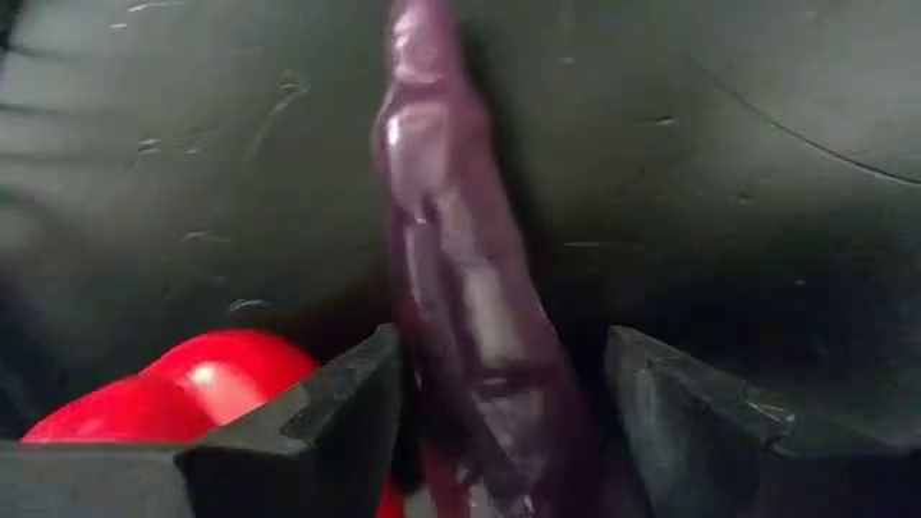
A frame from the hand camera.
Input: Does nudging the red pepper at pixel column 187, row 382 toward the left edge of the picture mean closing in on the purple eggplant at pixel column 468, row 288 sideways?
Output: no
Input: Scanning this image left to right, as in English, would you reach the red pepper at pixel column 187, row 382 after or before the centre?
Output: before
